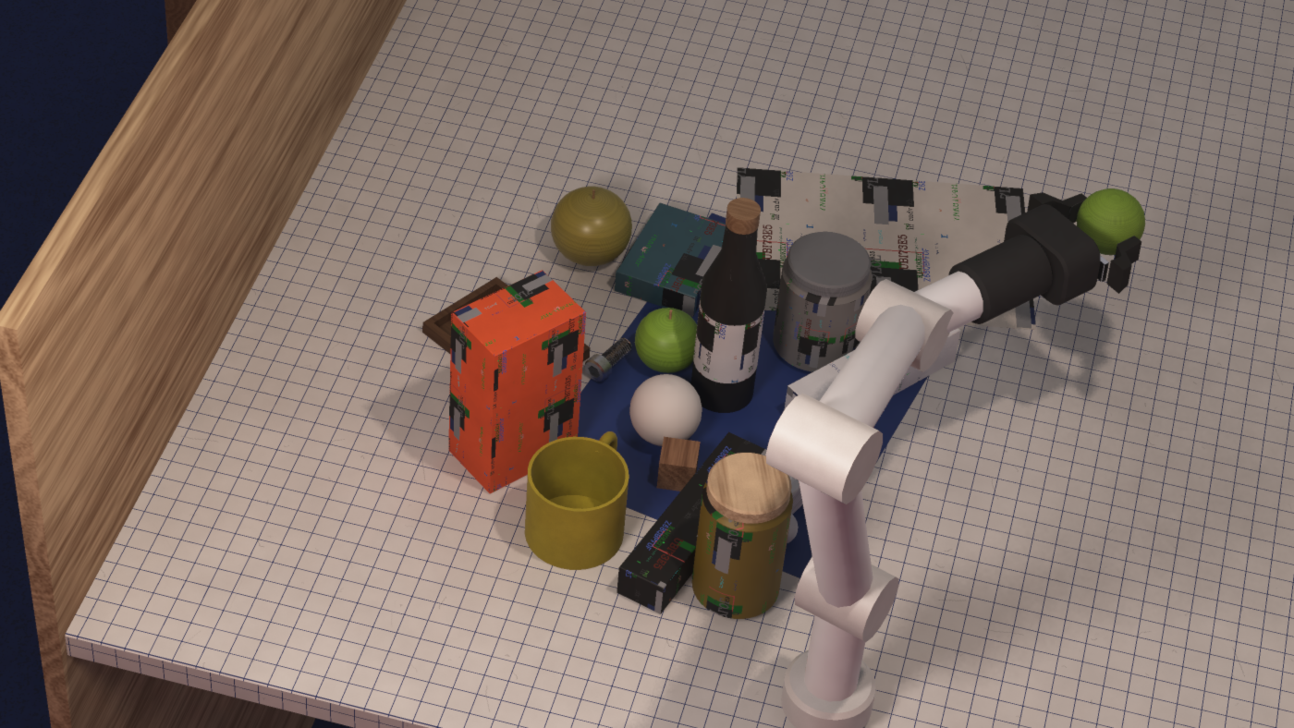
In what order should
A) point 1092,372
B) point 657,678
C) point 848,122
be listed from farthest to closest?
point 848,122, point 1092,372, point 657,678

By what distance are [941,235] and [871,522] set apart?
0.41 metres

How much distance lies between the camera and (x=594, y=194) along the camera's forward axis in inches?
104.21

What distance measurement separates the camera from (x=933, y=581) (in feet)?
7.97

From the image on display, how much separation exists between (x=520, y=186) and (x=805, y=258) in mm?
363

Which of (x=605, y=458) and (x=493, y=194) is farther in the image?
(x=493, y=194)

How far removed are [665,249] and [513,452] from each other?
12.84 inches

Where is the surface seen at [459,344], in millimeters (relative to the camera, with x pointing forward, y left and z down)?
(2389, 164, -17)

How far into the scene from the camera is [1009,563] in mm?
2450

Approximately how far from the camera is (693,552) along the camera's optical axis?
2.39m

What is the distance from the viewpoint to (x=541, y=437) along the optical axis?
8.082ft

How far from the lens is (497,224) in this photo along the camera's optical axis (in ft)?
8.94

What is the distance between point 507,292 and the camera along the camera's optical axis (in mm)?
2398

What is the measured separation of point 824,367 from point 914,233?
26.8 cm

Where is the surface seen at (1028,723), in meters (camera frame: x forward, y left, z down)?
(2.323, -0.326, 0.307)

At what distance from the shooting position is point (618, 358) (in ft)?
8.47
